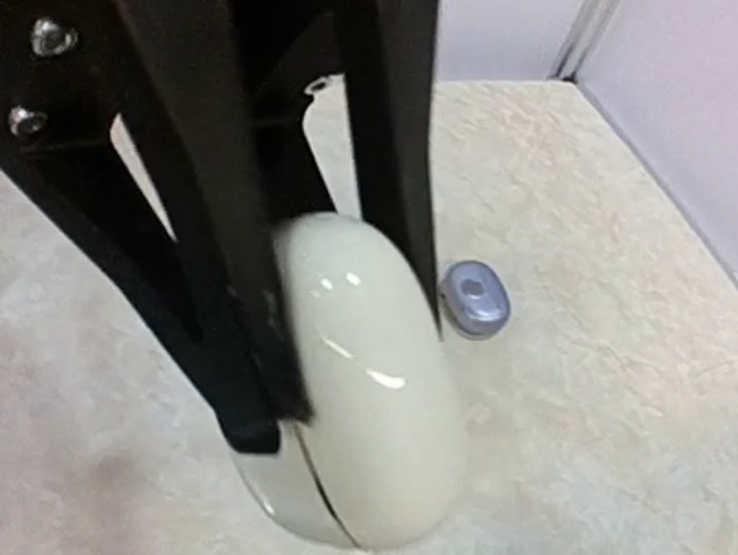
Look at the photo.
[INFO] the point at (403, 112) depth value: 93 millimeters.
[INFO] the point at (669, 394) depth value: 479 millimeters.
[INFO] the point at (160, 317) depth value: 89 millimeters.
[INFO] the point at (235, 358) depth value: 80 millimeters.
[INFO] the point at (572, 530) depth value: 388 millimeters.
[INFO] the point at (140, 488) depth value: 350 millimeters.
